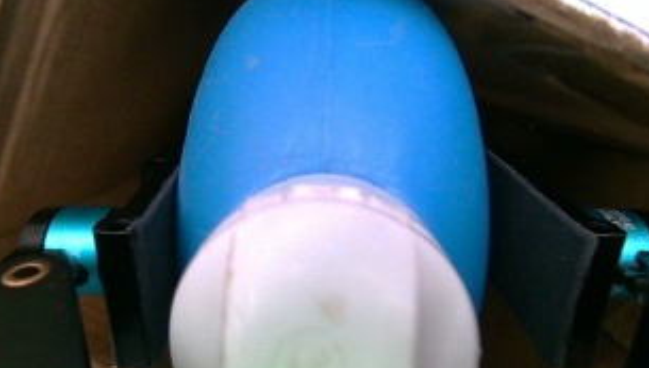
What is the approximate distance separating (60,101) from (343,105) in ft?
0.235

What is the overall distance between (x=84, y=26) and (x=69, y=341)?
7.4 centimetres

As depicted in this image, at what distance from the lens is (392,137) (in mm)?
73

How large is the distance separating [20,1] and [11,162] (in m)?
0.033

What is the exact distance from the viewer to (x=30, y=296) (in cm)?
6.1

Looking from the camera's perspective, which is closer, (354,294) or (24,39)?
(354,294)

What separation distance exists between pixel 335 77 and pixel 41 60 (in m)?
0.061

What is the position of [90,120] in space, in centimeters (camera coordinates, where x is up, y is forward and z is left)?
(1.8, 12.2, 6.5)

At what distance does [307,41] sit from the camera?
79 millimetres

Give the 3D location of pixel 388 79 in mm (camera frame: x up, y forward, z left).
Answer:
(17, 77, -10)

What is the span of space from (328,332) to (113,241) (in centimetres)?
3.9

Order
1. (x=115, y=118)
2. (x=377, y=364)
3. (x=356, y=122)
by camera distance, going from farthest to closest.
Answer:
(x=115, y=118), (x=356, y=122), (x=377, y=364)

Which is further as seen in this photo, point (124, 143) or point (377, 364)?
point (124, 143)

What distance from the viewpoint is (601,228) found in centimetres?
7.5

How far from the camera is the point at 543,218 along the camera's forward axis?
83 millimetres

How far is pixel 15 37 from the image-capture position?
78mm

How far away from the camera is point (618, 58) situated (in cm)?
7.2

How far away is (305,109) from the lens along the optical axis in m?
0.074

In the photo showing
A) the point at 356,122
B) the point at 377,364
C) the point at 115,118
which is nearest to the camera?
the point at 377,364

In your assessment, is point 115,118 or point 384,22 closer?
point 384,22

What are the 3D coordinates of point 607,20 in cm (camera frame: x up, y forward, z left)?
(2.3, 6.7, -4.0)

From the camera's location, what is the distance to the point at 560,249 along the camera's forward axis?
8.0 cm
